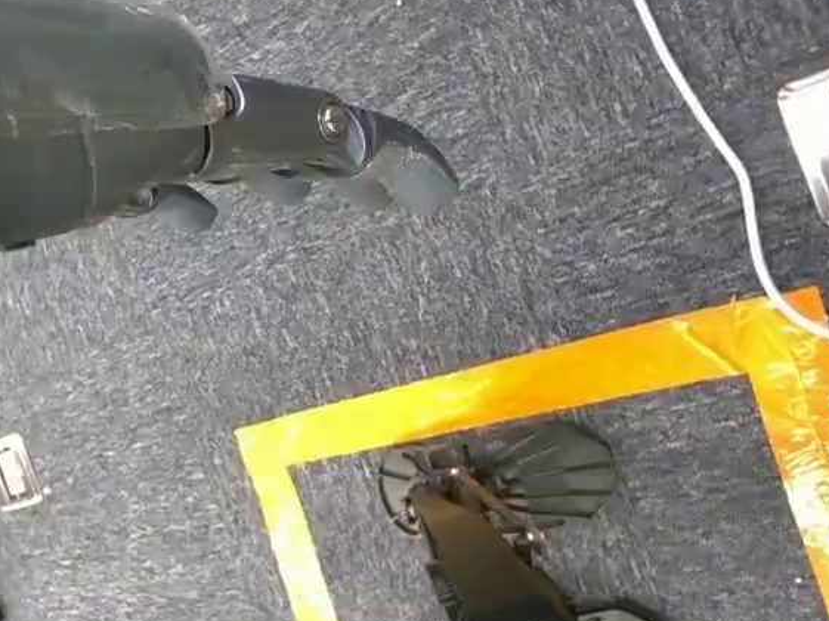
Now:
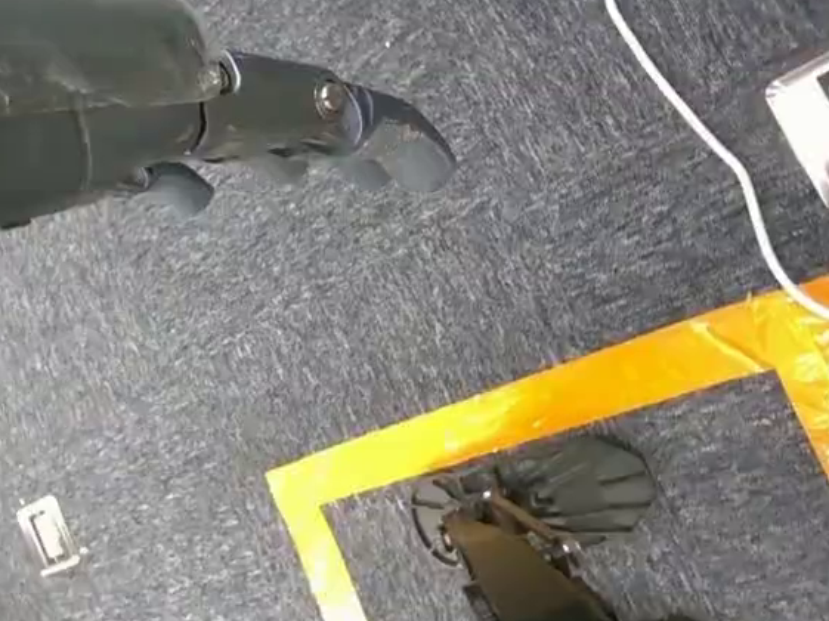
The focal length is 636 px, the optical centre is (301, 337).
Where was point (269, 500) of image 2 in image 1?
[237, 457]
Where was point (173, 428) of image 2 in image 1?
[145, 377]
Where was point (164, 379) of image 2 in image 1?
[140, 327]
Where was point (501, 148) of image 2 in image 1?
[504, 125]
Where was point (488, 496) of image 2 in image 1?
[455, 472]
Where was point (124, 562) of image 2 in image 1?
[87, 505]
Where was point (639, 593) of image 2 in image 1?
[590, 576]
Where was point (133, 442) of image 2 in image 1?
[104, 388]
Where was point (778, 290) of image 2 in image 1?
[762, 297]
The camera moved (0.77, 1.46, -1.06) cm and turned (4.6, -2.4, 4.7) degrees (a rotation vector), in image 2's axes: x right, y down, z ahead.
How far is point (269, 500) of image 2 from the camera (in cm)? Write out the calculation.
Match in image 1: (237, 457)
Lens distortion: small
Without the rotation = (237, 457) rotated by (-4.6, 2.4, -4.7) degrees = (275, 514)
Shift in y = 514 − 500 = 14 px
Pixels from centre = 514 − 337 = 177 px
Depth = (focal length × move down − pixels from centre × move ahead) ÷ shift = (636 × 1.46 − 177 × (-1.06)) ÷ 14 = (928.56 − (-187.62)) ÷ 14 = 1116.18 ÷ 14 = 79.7 cm
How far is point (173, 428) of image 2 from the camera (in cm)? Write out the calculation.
Match in image 1: (145, 377)
Lens distortion: small
Without the rotation = (145, 377) rotated by (-4.6, 2.4, -4.7) degrees = (178, 440)
Shift in y = 440 − 428 = 12 px
Pixels from centre = 440 − 337 = 103 px
Depth = (focal length × move down − pixels from centre × move ahead) ÷ shift = (636 × 1.46 − 103 × (-1.06)) ÷ 12 = (928.56 − (-109.18)) ÷ 12 = 1037.74 ÷ 12 = 86.5 cm
